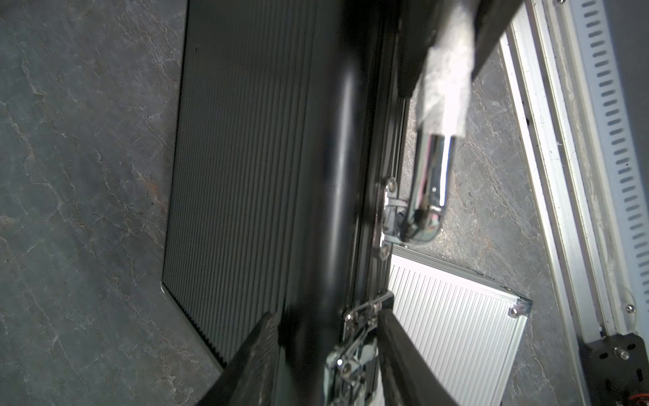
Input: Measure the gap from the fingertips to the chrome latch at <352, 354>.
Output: 0.5 inches
